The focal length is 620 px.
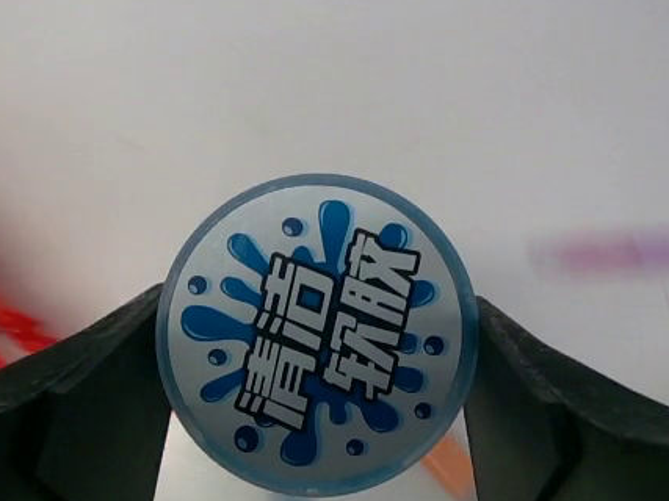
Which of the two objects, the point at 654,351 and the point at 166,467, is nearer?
the point at 166,467

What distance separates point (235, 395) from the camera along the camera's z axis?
0.12 metres

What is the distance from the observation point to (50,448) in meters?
0.08

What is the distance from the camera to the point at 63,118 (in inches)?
15.02

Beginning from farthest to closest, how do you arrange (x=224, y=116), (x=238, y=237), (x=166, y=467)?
(x=224, y=116) > (x=166, y=467) > (x=238, y=237)

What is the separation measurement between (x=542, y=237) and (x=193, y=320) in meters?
0.34

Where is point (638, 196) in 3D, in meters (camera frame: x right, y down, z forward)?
(0.212, -0.038, 0.423)

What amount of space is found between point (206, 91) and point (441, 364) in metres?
0.32

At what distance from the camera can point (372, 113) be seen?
41.0 centimetres

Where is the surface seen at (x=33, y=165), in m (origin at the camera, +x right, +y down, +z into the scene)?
(-0.182, -0.052, 0.373)

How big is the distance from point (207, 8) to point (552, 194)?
0.868 feet

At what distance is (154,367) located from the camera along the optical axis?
0.403ft

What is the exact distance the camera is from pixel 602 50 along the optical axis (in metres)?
0.45

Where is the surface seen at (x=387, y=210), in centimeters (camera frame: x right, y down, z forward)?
(1.0, -0.8, 11.7)

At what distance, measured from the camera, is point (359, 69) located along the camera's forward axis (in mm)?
416

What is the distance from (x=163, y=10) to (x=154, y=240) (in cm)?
15.7

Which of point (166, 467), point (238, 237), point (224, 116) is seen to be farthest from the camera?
point (224, 116)

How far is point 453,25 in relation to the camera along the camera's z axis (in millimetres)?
433

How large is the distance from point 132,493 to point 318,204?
63mm

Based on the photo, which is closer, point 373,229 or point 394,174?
point 373,229

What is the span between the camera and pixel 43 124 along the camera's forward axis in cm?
37.9

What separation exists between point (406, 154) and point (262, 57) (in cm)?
11.6

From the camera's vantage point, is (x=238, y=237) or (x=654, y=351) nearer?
(x=238, y=237)
